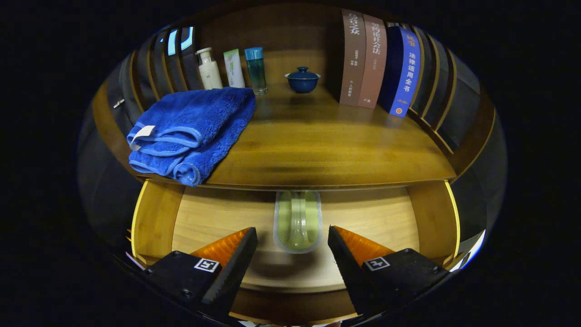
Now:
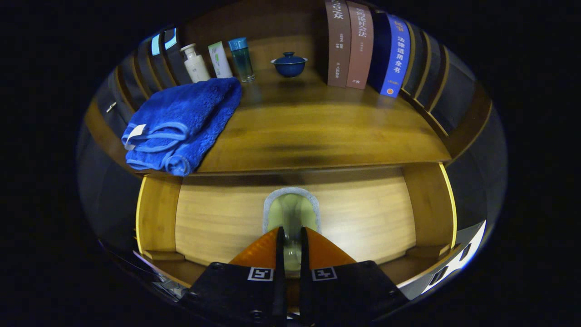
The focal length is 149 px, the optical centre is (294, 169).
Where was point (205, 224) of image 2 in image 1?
[206, 236]
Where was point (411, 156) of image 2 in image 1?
[420, 175]
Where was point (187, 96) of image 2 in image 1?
[201, 102]
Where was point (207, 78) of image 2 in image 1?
[220, 86]
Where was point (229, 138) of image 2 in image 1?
[242, 151]
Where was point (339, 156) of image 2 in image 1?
[353, 175]
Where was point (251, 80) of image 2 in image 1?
[263, 93]
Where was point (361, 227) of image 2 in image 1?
hidden
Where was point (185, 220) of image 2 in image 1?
[185, 230]
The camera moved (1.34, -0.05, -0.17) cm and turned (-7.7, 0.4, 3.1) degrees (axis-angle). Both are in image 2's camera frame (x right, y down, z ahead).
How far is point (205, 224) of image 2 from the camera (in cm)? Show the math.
Same point in image 1: (206, 236)
Lens distortion: too large to triangulate
Depth ≈ 22.4 cm
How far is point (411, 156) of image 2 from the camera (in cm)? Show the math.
Same point in image 1: (420, 175)
Lens distortion: too large to triangulate
Depth ≈ 13.8 cm
